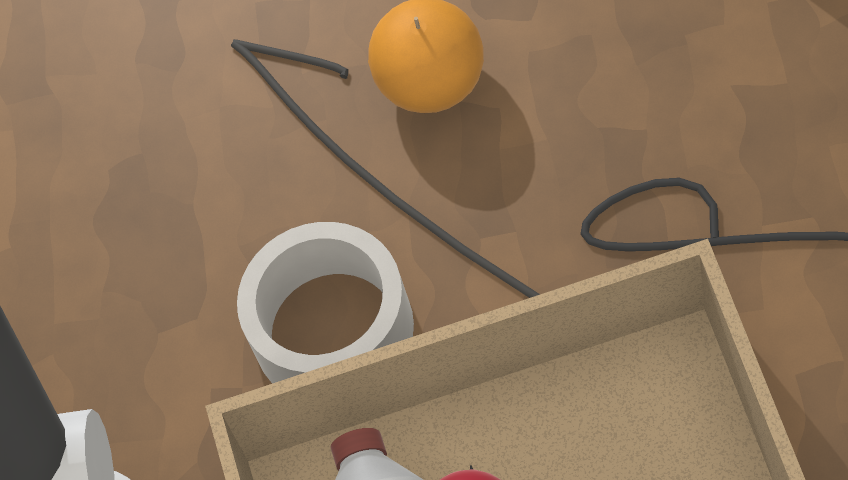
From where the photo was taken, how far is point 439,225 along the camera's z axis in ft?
4.886

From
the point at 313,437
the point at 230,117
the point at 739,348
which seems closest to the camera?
the point at 739,348

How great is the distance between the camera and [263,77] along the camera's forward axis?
155.2 cm

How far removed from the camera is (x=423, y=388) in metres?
1.417

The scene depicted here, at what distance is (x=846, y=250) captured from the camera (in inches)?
56.78

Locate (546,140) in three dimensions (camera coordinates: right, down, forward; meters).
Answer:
(0.076, -0.062, 1.506)

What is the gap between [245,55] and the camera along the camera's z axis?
156.1cm

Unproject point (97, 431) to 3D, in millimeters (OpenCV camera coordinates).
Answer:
(-177, 104, 1318)

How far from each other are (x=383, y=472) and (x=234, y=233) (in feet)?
0.740

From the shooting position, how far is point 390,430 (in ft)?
4.686

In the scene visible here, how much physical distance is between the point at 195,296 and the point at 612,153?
0.271 metres

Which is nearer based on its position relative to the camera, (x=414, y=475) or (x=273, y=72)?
(x=414, y=475)

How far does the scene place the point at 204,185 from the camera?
152.6cm

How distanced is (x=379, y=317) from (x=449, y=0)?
0.253 meters

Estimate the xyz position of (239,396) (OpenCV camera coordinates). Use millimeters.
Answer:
(-104, 89, 1372)

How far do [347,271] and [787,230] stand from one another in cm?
26.7

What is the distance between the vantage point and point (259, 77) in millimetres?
1557

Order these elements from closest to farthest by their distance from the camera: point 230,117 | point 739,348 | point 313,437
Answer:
1. point 739,348
2. point 313,437
3. point 230,117

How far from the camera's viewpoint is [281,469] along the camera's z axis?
4.681 ft

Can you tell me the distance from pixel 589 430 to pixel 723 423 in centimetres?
7.7

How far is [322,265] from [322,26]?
0.592ft

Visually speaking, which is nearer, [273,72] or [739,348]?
[739,348]
